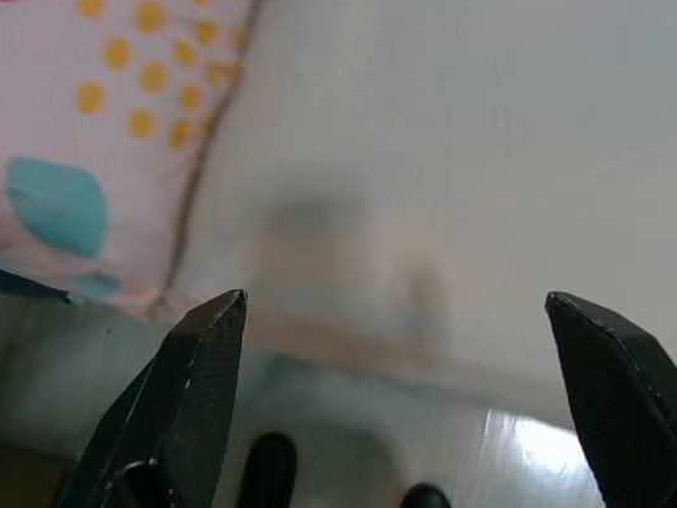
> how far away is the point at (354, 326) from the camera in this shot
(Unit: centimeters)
29.6
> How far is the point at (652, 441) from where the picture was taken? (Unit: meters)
0.073
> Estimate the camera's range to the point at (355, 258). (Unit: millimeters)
294
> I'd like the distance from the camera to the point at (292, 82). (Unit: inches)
13.2
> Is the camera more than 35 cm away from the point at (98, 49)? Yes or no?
no
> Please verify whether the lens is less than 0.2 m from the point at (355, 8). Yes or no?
no
